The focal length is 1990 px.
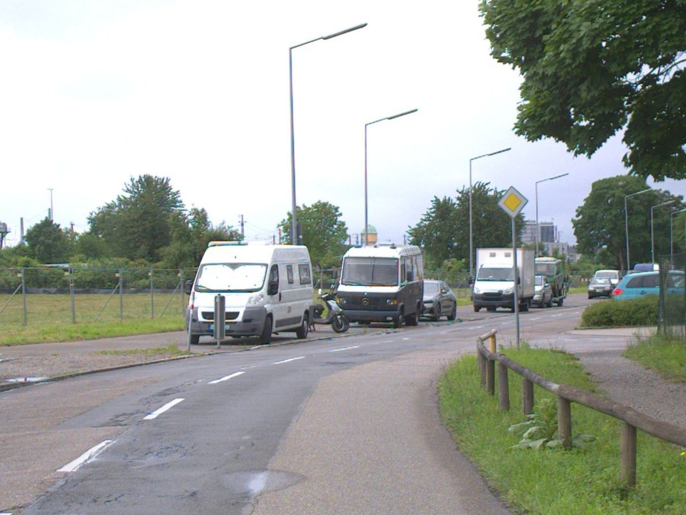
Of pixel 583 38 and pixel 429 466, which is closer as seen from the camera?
pixel 429 466

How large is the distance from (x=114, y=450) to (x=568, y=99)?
383 inches

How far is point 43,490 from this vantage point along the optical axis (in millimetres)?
14152

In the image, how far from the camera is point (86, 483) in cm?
1464

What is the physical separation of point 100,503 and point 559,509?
10.2 ft

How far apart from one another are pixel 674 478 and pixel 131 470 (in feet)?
14.9

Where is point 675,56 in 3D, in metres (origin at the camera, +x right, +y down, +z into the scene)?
(3.77, -2.26, 22.72)

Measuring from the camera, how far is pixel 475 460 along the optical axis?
16407mm

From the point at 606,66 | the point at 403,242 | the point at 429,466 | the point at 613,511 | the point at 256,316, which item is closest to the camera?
the point at 613,511

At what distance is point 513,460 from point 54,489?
11.5ft

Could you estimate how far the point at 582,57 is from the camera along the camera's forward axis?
23.3 meters

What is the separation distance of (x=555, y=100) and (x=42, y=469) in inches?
451

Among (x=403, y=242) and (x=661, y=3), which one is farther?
(x=403, y=242)

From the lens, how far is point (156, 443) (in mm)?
18223

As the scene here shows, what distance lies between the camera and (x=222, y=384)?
1091 inches

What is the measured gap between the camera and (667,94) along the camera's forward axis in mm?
27273

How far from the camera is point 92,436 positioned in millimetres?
19373

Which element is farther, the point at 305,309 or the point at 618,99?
the point at 305,309

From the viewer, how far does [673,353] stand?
110ft

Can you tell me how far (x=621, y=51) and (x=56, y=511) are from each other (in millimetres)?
12397

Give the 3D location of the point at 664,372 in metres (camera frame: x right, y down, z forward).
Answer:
(4.74, 1.68, 29.49)

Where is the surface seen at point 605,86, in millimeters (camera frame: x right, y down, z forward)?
(3148, -2036, 23992)

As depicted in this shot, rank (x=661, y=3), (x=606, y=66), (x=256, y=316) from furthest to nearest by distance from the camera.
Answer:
(x=256, y=316), (x=606, y=66), (x=661, y=3)
